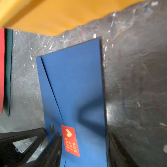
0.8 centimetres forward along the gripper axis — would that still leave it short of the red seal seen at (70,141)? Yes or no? Yes
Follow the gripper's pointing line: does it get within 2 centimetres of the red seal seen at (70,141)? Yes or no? No
